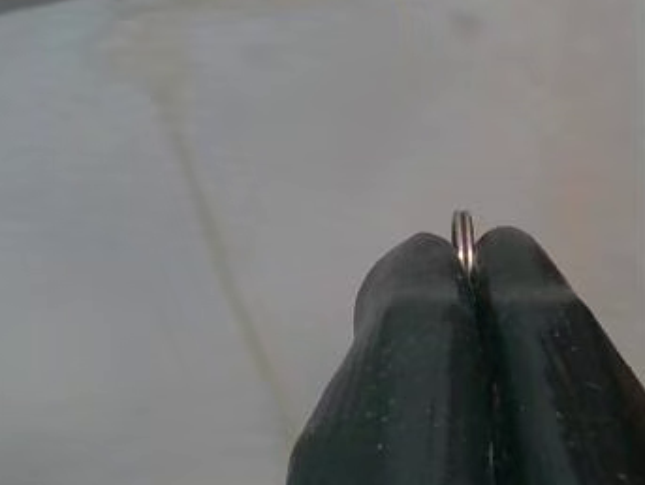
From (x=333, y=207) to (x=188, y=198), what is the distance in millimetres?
91

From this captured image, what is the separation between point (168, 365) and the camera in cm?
55.4

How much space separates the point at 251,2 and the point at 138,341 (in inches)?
9.83

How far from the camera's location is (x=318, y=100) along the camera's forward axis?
0.452 m

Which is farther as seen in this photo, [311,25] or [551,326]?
[311,25]

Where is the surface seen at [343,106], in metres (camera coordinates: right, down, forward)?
(0.013, -0.081, 0.454)

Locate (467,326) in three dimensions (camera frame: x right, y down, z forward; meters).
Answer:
(0.014, 0.008, 0.073)

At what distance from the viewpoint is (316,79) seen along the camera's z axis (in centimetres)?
44.6

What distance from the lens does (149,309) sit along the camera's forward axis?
0.529 metres

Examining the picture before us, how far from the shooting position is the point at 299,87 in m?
0.448

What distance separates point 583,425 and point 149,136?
1.408 feet

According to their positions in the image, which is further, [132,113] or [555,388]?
[132,113]

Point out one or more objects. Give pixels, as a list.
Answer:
- thin key ring (465, 234)

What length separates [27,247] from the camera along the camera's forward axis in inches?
19.87

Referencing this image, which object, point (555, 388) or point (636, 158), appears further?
point (636, 158)

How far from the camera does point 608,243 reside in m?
0.503

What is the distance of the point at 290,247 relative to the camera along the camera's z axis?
0.503 metres

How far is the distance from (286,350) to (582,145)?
24.6cm
